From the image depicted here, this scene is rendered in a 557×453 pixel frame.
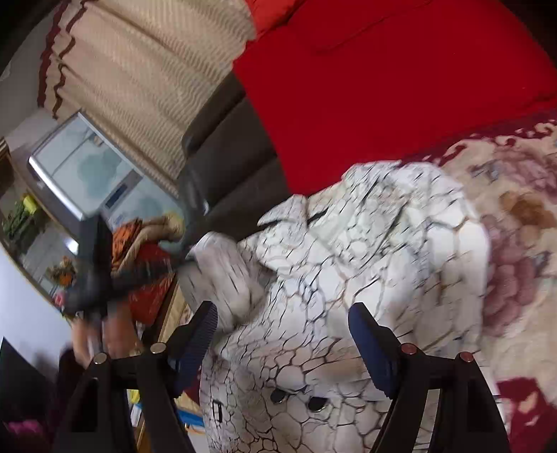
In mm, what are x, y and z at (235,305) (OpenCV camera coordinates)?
(-65, 119, 316)

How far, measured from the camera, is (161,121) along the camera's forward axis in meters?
0.913

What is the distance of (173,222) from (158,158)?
47.9 centimetres

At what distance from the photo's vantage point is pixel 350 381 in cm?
15.1

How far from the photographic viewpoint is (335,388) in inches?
6.11

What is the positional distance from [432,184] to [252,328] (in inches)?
11.79

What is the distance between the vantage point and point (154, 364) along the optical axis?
5.7 centimetres

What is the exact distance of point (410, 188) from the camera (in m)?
0.209

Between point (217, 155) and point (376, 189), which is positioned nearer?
point (376, 189)

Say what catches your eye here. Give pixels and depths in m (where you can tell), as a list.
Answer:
- beige curtain (134,72)
- coat (383,250): 0.211 m

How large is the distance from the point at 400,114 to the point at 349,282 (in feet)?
1.142

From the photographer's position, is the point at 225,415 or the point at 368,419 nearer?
the point at 368,419

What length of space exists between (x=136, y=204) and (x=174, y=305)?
0.683m

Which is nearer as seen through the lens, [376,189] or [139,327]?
[376,189]

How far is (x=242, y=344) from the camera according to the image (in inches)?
11.38

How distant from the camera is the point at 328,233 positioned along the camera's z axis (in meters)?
0.312

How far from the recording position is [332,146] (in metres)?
0.451

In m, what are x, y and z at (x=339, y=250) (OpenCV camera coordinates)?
(0.078, 0.030, 0.275)
